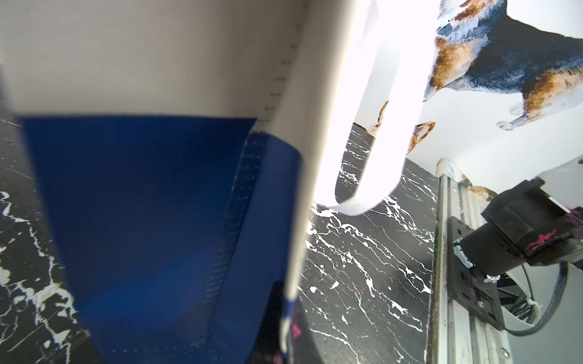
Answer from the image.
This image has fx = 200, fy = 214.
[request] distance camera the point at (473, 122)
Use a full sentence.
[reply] Relative to the camera, the point at (473, 122) sits at a depth of 51.0 cm.
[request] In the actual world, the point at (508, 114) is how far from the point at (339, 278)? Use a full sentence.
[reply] Taking depth into account, the point at (508, 114) and the point at (339, 278) are 55.9 cm apart.
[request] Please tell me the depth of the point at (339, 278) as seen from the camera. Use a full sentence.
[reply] From where the picture was taken, the point at (339, 278) is about 25.4 cm away.
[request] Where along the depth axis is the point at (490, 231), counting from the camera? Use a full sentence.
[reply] The distance from the camera to the point at (490, 231) is 30.4 cm.
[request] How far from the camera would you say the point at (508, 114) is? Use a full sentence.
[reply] The distance from the camera to the point at (508, 114) is 47.0 cm.
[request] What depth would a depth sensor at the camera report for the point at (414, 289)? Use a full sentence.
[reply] The point at (414, 289) is at a depth of 28.1 cm.
